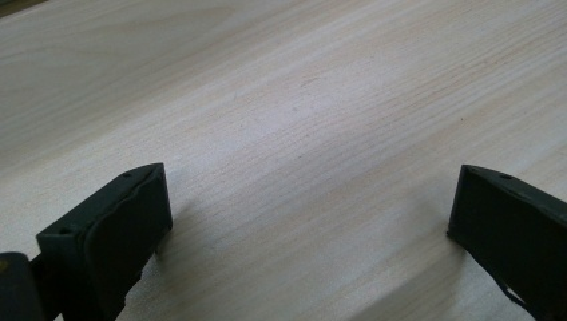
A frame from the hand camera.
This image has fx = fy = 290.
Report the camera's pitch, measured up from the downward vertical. 25°
